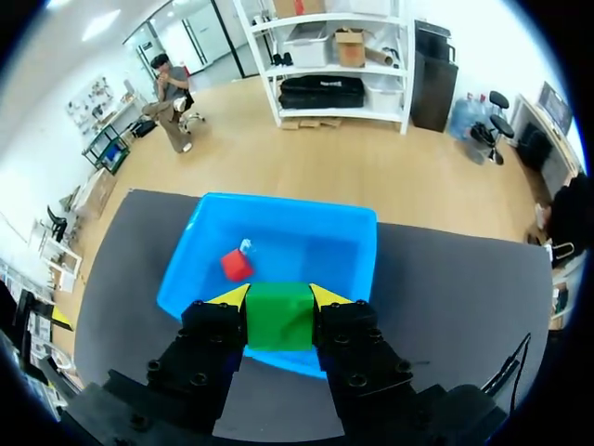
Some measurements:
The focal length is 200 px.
Input: Estimate the extra distance from the camera to the blue plastic box @ (277, 201) compared with the green cube @ (279, 318). (in cm)
Output: Close to 13.1 cm.
Input: Please report the distance between the lens and point (223, 284). (in cm)
Output: The camera is 25.9 cm from point (223, 284).
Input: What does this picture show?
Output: A gripper holds a green block over a blue bin with a red block in it, on a dark table in a room with shelves and a seated person.
Input: How far away from the viewer does point (357, 246) sit? (in cm)
Output: Maybe 24.2 cm.
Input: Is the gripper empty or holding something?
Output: Holding something
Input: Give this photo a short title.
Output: Robot gripper at work over a table
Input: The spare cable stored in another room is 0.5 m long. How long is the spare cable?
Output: 0.5 m
Input: Which is more close to camera, point (172, 242) or point (186, 265)?
Output: That would be point (186, 265).
